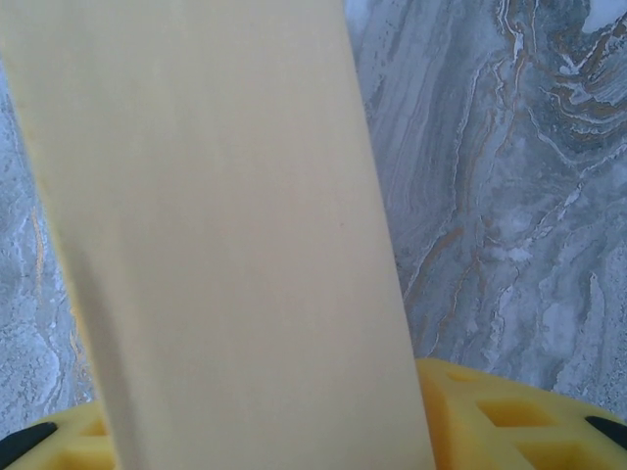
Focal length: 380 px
Q: the camera and the spot at <421, 133> less than 8.2 centimetres apart? Answer yes or no.
A: no
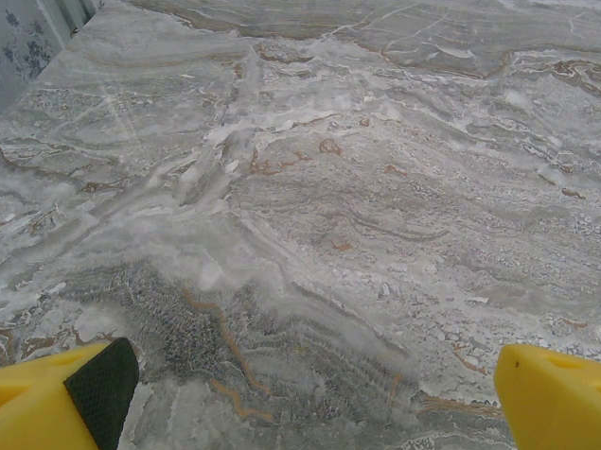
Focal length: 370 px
Q: the camera and the spot at <81, 90> less than 71 centimetres apart? Answer yes or no.
A: yes
